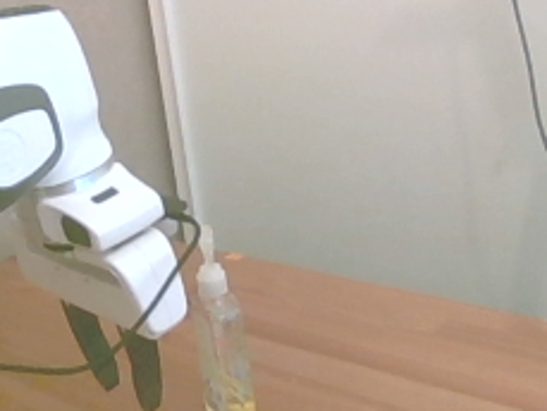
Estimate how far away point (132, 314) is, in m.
0.716
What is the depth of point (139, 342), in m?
0.754
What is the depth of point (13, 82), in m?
0.663
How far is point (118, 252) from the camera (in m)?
0.693
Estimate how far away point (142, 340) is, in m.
0.755
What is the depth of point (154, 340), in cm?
76.5
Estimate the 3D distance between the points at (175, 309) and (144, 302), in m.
0.029
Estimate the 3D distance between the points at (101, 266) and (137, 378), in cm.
10.9
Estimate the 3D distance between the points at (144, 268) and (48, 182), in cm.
9.6
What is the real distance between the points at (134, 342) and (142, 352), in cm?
1.4
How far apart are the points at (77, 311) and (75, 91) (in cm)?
21.5
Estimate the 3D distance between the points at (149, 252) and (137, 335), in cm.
8.9
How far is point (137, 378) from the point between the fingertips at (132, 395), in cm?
5.5
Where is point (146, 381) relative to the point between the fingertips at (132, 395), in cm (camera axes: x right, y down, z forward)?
1.6, -2.6, -4.8
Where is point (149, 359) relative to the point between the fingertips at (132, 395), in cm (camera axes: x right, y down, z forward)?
1.9, -4.4, -5.3
